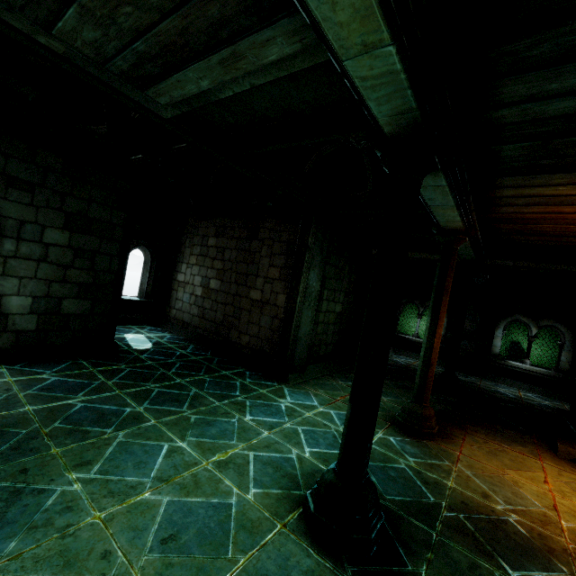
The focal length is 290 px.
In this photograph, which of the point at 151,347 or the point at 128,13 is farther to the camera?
the point at 151,347

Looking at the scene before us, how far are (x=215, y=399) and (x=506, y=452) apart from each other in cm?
575

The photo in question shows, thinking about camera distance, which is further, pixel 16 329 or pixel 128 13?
pixel 16 329

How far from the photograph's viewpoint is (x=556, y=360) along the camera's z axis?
11.2 metres

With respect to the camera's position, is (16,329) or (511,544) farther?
(16,329)

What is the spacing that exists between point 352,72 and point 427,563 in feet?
14.6

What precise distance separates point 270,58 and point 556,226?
19.0 feet

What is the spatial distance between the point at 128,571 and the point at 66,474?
1.42 metres

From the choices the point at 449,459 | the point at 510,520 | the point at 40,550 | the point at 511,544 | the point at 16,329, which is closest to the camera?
the point at 40,550

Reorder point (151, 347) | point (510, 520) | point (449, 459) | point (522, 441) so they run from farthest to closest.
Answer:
point (151, 347), point (522, 441), point (449, 459), point (510, 520)

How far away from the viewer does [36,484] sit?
9.53ft

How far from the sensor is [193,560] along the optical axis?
244 centimetres

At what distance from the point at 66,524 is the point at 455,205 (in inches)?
231

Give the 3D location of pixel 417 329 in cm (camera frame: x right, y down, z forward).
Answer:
(639, 207, 1426)

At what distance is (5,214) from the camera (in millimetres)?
5246

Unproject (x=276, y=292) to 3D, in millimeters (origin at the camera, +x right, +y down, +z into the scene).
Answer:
(-315, 113, 8062)

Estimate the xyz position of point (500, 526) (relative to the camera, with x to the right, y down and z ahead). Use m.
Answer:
(2.60, 2.92, 3.52)

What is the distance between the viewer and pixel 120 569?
2270 mm

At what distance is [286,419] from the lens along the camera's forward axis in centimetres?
528

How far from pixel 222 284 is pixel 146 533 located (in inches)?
286

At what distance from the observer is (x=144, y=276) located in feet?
34.7

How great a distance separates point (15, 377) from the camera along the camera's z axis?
5.00m

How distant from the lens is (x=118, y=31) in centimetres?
254
